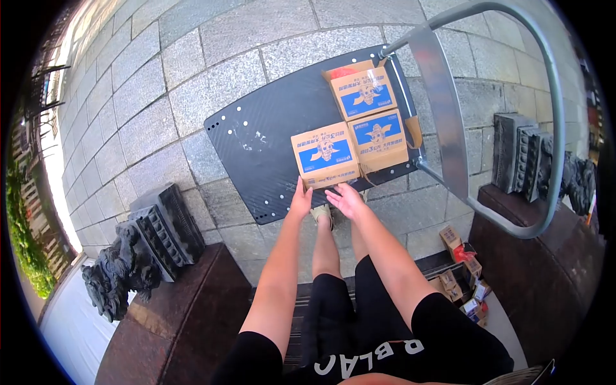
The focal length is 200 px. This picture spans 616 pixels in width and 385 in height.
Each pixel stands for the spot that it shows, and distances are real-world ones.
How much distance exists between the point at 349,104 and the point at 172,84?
39.44 inches

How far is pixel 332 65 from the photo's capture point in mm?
641

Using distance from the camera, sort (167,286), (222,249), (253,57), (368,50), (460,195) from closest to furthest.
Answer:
1. (460,195)
2. (368,50)
3. (253,57)
4. (167,286)
5. (222,249)

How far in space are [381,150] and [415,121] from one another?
206mm

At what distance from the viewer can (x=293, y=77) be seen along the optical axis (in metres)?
0.667

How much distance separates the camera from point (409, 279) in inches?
12.39

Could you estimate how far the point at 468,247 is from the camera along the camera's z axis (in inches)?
47.61

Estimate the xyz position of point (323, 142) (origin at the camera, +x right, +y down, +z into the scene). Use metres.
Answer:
(0.047, -0.157, 0.660)

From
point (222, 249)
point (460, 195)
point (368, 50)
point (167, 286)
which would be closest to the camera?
point (460, 195)

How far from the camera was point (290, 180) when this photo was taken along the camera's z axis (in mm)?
839

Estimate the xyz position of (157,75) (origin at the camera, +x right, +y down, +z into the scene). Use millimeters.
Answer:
(-929, -688, 782)

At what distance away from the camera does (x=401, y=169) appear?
81.0 centimetres

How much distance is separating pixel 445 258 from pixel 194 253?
1761mm

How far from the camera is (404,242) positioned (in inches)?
48.28

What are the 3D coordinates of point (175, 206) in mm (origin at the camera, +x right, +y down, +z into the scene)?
(-828, 109, 1012)

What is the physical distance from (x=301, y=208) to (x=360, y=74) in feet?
1.580

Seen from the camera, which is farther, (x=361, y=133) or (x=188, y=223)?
(x=188, y=223)

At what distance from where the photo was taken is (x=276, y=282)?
362 millimetres

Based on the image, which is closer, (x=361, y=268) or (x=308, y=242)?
(x=361, y=268)

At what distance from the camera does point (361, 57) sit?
630 millimetres

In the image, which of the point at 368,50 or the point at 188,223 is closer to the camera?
the point at 368,50

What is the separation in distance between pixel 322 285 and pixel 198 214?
957 mm

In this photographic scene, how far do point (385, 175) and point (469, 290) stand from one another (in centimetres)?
132.9
